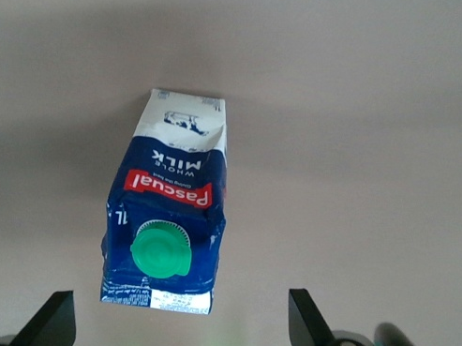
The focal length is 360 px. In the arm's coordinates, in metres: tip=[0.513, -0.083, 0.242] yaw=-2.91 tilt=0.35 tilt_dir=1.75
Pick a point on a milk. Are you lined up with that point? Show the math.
Milk: pixel (166, 218)
Going straight down, the gripper lands at: (186, 234)
Gap right in the picture: about -0.012 m
Gap up in the picture: about 0.004 m
Picture right, in the arm's axes = (cos(yaw), sin(yaw)) = (cos(-2.91), sin(-2.91)) = (-0.973, -0.230)
Picture up, in the arm's axes = (-sin(yaw), cos(yaw)) = (0.230, -0.973)
Move = gap right * picture right + gap up * picture up = -0.012 * (-0.973, -0.230) + 0.004 * (0.230, -0.973) = (0.013, -0.001) m
Goal = tip + move = (0.513, -0.083) + (0.013, -0.001) = (0.526, -0.084) m
Distance to move = sqrt(0.013^2 + (-0.001)^2) = 0.013 m
Lined up (within 0.02 m)? 0.013 < 0.02, so yes
